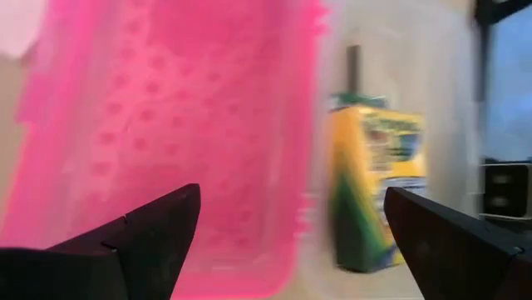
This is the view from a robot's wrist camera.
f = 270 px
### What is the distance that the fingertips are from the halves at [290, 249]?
8.6 centimetres.

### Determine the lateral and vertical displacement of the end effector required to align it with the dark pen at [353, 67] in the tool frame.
Right: 5.9 centimetres / up: 4.5 centimetres.

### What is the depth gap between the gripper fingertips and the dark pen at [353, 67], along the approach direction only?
13.4 centimetres.

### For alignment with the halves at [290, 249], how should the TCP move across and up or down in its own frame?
Right: 0.5 centimetres / down: 6.8 centimetres.

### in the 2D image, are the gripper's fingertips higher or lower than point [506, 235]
Higher.

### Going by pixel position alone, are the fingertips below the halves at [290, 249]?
No.

